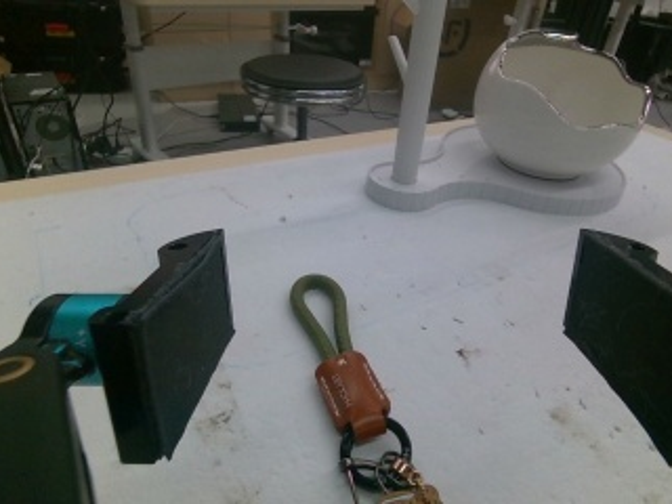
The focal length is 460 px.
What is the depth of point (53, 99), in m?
1.297
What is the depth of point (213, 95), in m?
2.306
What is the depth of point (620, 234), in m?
0.348
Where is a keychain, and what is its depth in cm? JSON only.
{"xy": [358, 404], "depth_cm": 18.3}
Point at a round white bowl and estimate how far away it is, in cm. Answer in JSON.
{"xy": [536, 110], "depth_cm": 33.6}
